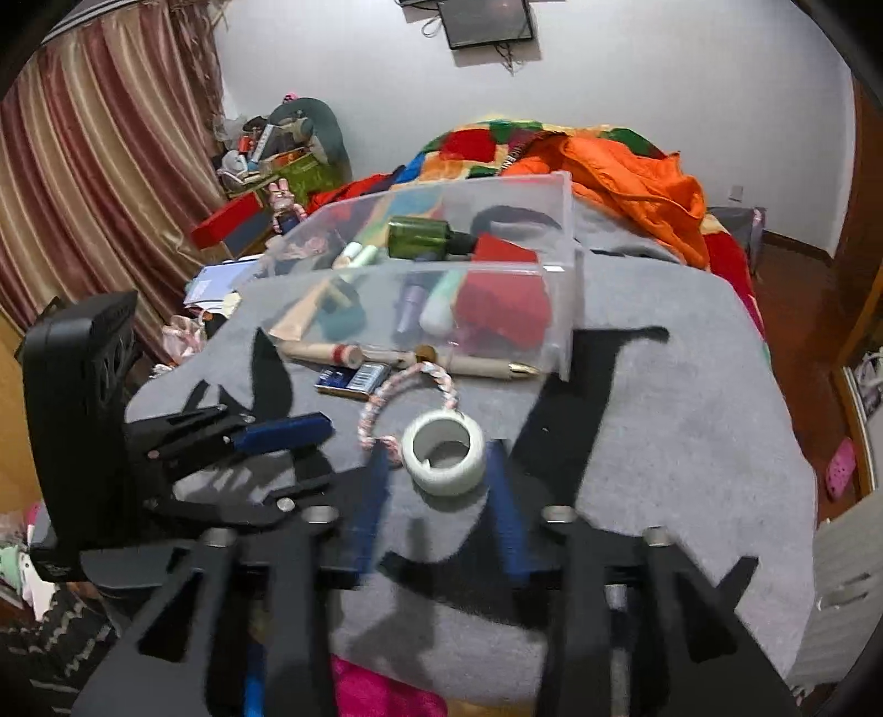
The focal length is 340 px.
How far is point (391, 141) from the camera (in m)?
1.614
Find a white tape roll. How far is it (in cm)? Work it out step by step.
Position in the image: (442, 447)
Edge pixels: (443, 409), (443, 496)
Apparent span = 496 - 409 = 87 px
Physical span ≈ 4.0 cm
Distance from the camera = focal length × physical span / apparent span = 340 × 4.0 / 87 = 15.6 cm
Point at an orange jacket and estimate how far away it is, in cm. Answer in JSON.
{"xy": [614, 190], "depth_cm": 38.5}
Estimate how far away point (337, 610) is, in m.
0.122
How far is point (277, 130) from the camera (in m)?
1.448
